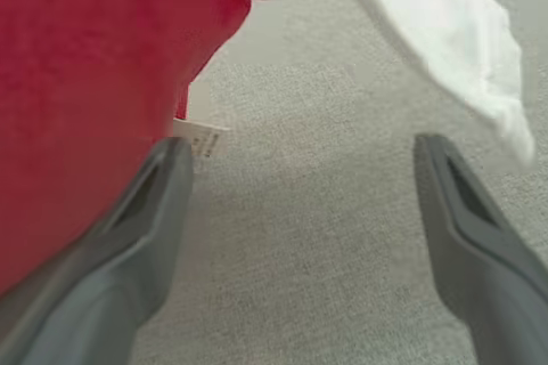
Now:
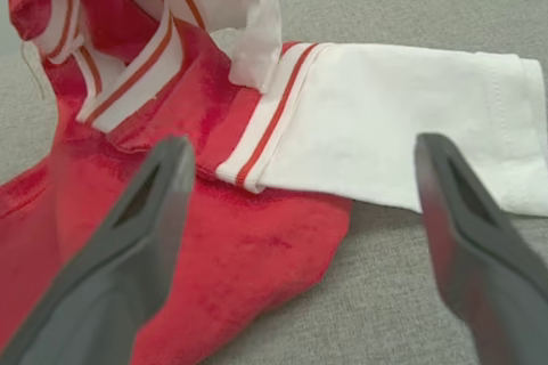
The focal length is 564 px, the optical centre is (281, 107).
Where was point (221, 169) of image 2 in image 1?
hidden
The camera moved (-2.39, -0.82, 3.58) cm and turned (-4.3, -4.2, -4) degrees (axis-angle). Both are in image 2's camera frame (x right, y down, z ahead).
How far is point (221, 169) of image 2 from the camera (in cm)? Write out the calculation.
Match in image 1: hidden, so can't triangulate
Depth: about 22.4 cm
